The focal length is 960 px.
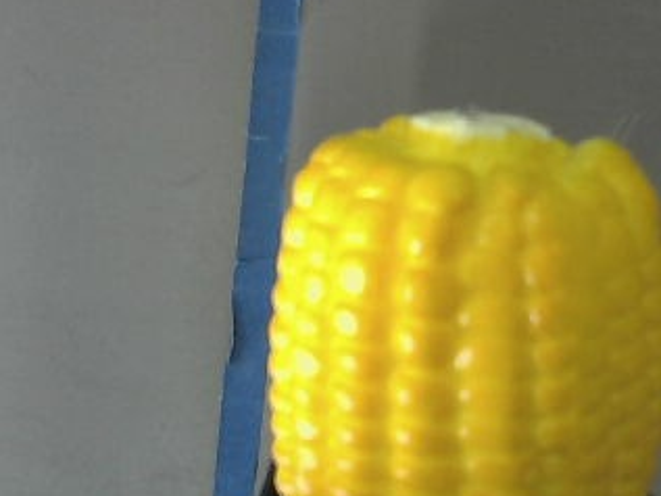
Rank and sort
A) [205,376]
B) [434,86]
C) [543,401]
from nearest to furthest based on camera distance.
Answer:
1. [543,401]
2. [434,86]
3. [205,376]

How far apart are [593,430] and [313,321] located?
0.115ft

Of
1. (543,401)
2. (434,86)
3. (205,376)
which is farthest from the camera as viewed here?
(205,376)

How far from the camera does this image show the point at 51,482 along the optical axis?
0.824ft

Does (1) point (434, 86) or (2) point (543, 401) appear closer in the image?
(2) point (543, 401)

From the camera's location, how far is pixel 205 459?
247mm

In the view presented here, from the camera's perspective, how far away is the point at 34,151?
0.760 feet

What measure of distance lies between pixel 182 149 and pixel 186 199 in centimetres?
1.2

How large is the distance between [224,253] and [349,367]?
0.405 ft

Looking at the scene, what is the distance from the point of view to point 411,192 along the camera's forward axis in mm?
112

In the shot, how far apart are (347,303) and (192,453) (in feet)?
0.473

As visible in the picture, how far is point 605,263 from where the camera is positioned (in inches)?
4.38

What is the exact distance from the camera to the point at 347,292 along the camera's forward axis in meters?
0.114

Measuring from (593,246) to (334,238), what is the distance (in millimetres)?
30

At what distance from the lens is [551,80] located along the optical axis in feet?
0.719

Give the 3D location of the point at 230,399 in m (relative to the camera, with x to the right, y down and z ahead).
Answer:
(-0.024, 0.037, 0.243)

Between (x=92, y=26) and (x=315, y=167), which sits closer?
(x=315, y=167)

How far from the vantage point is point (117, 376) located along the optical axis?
243 millimetres

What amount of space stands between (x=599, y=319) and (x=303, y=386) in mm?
36

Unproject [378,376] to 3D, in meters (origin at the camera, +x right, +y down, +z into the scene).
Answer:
(0.006, 0.015, 0.113)

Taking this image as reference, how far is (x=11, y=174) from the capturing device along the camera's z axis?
9.19 inches

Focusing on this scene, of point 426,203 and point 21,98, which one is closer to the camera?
point 426,203

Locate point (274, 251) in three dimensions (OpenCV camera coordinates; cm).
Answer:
(-1.3, 0.1, 23.4)
